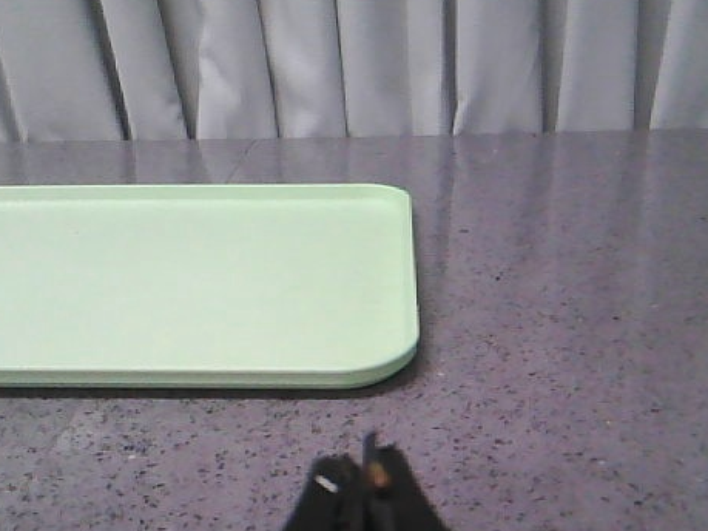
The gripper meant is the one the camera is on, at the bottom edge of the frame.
the tray at pixel (276, 284) side relative to gripper (left/right):
left
measured depth of the tray at pixel (276, 284):
406 mm
